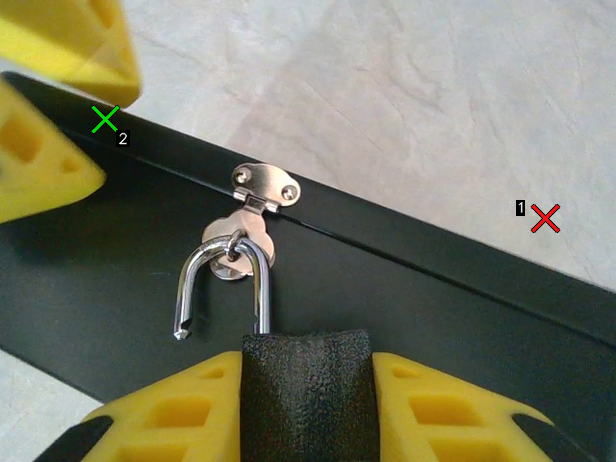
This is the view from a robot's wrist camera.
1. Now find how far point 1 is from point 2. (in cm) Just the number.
31.1
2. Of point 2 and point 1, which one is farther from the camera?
point 1
